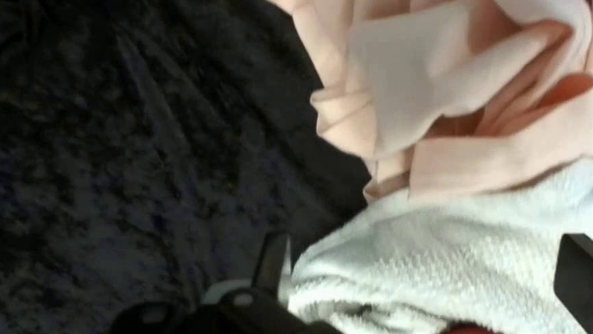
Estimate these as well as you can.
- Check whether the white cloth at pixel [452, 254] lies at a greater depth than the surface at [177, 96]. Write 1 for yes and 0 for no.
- 0
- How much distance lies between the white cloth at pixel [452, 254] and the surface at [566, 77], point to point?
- 9.2cm
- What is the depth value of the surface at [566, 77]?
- The camera is 19.4cm from the surface at [566, 77].
